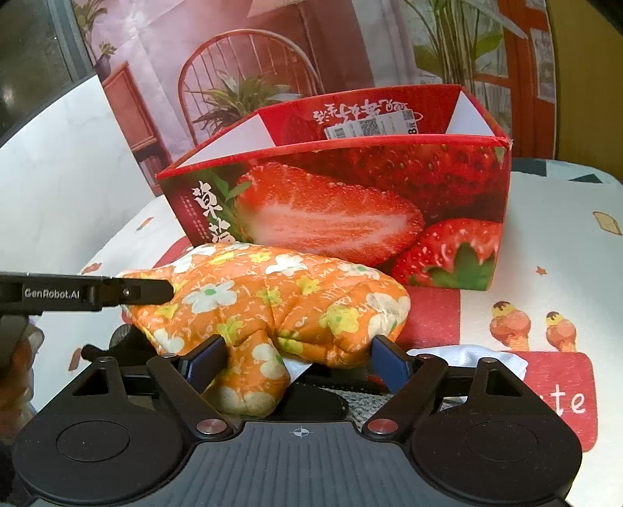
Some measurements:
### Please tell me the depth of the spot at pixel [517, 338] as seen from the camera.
17cm

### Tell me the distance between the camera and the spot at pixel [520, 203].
28cm

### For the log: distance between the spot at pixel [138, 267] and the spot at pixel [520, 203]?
56cm

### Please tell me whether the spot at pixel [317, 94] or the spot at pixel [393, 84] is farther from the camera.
the spot at pixel [317, 94]

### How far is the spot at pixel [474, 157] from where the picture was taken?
14cm

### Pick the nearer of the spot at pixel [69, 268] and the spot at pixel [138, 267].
the spot at pixel [138, 267]

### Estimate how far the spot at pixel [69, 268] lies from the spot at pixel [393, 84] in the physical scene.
138cm

